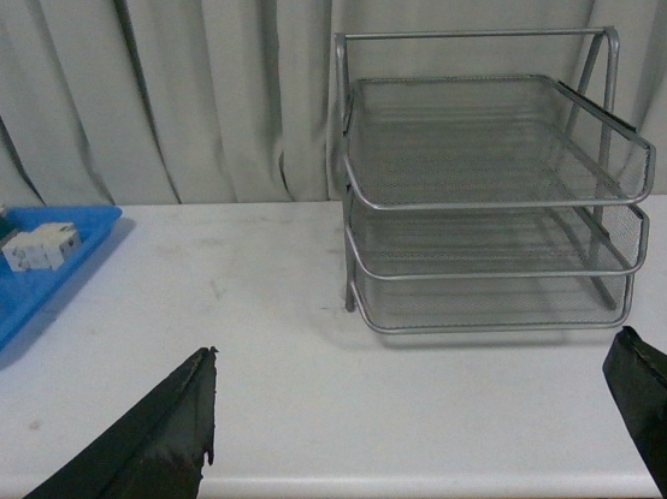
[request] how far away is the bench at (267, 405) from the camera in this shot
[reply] 43.0 cm.
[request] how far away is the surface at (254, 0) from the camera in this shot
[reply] 58.9 cm.
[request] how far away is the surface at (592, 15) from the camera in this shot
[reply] 57.3 cm.
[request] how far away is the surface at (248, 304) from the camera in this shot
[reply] 55.5 cm.
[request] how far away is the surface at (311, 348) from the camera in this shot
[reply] 49.0 cm.
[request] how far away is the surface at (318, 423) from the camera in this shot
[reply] 41.0 cm.
